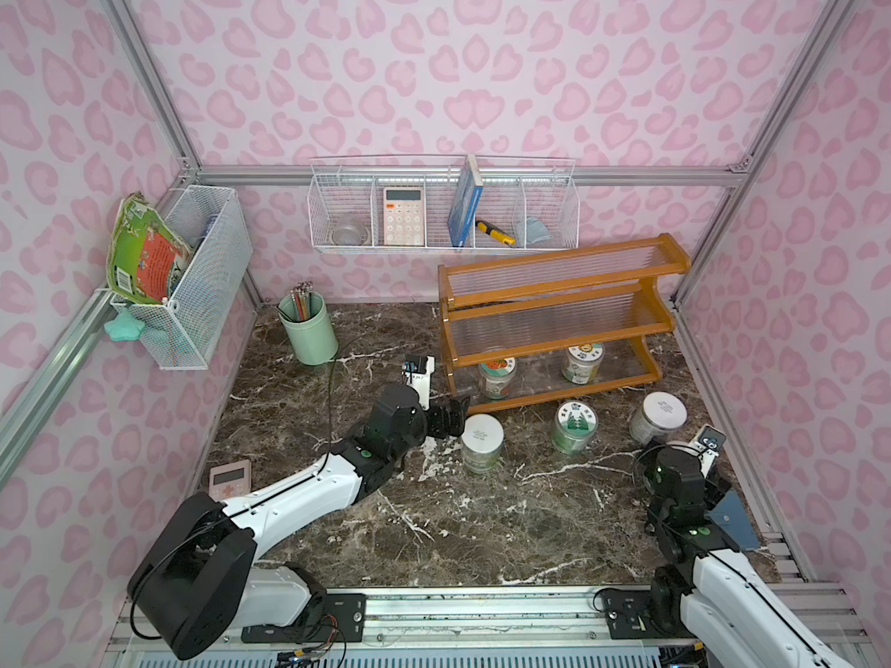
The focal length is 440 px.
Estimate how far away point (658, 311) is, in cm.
98.9
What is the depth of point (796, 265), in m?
0.88
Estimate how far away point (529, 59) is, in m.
0.82
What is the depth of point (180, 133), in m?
0.88
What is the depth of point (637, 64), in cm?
83.4
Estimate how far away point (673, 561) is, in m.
0.62
